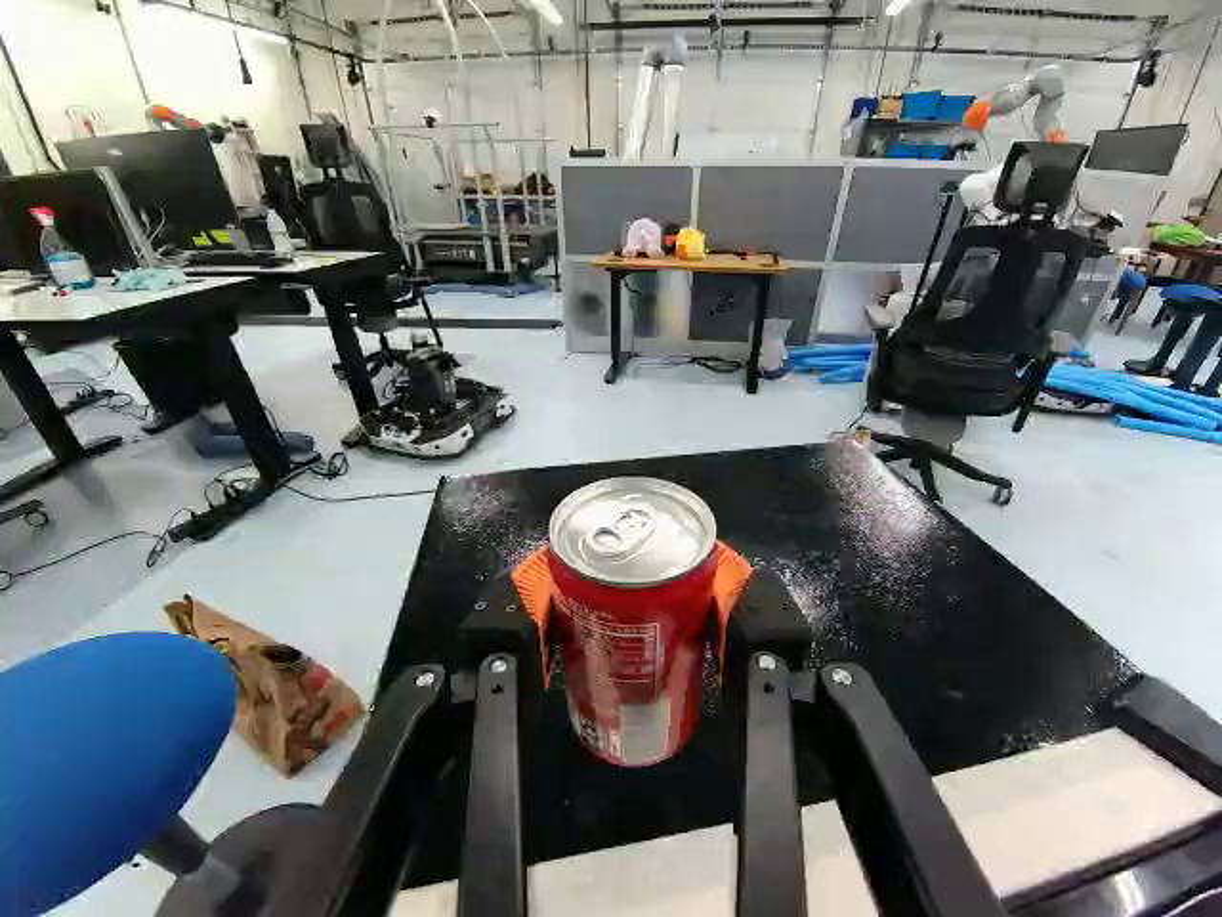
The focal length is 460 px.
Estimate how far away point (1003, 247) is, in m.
1.304
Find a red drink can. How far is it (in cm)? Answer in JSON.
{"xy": [636, 633], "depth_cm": 13.9}
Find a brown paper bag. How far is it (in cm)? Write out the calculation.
Position in the image: (270, 698)
Edges: (170, 603), (331, 744)
Size in the image = √((331 − 170)² + (744 − 603)²) = 214 px
Real size ≈ 44.5 cm
Depth = focal length × real size / size in the image = 460 × 44.5 / 214 = 95.7 cm
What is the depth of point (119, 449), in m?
2.141
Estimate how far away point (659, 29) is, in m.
5.464
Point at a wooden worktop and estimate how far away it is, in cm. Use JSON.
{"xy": [757, 264], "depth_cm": 239.1}
